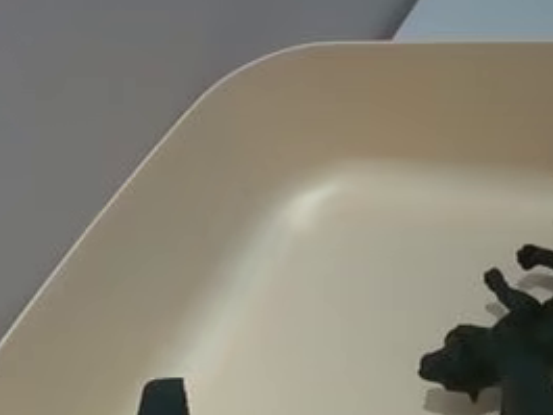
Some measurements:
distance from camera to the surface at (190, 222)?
About 14.6 in
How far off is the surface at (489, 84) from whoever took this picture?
About 13.7 in
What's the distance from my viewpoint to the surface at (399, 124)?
About 15.1 in
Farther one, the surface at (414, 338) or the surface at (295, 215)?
The surface at (295, 215)
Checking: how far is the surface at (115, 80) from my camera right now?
About 13.5 in
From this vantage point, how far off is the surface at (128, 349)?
About 13.5 in
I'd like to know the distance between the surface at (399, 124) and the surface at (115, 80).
About 5.2 in
